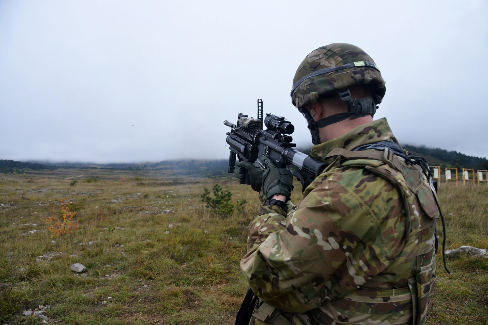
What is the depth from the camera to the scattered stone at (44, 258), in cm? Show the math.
Edges: (36, 258), (51, 257)
True size across the view ~ 29.2 cm
Size in pixels = sqrt((51 - 36)**2 + (258 - 257)**2) = 15 px
Focal length ~ 260 px
Distance from the camera = focal length * true size / size in pixels = 260 * 29.2 / 15 = 506.1 cm
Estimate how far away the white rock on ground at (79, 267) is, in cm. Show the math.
Edges: (70, 265), (85, 269)
True size across the view ~ 27.0 cm
Size in pixels = sqrt((85 - 70)**2 + (269 - 265)**2) = 16 px
Distance from the camera = focal length * true size / size in pixels = 260 * 27.0 / 16 = 438.8 cm
